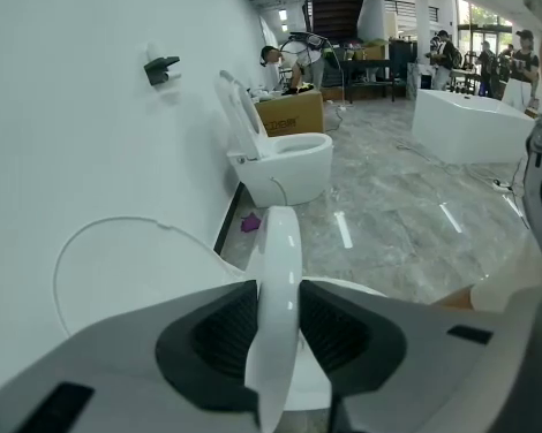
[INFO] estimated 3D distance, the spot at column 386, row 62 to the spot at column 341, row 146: 306 centimetres
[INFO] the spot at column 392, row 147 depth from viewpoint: 169 centimetres
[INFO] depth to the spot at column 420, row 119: 154 centimetres
